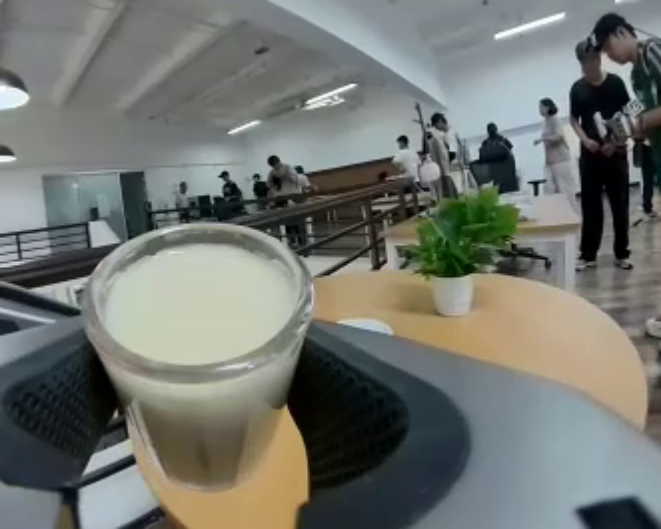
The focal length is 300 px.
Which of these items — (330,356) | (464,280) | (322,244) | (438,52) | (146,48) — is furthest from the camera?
(438,52)

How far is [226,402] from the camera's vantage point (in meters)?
0.070

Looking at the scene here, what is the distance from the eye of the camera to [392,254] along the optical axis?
1.847 m

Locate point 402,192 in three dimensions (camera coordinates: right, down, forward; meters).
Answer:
(0.796, -0.739, 3.360)

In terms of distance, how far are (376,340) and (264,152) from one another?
21.357 feet

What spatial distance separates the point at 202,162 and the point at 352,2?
15.369ft

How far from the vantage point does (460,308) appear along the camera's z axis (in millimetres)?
747

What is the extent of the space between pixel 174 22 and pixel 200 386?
475.0 cm

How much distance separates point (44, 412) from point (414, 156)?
19.424 feet

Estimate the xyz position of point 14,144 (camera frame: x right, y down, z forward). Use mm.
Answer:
(-5735, -1941, 3219)

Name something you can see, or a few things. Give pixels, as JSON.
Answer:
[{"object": "glass cup", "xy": [196, 346]}]

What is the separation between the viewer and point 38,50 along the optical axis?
213.8 centimetres

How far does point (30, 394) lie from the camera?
0.044m

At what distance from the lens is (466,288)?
72.8cm

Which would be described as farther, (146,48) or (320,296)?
(146,48)

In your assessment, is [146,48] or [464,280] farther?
[146,48]

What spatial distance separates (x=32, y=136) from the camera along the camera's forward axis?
136.85 inches

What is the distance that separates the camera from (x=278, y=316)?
0.246 feet
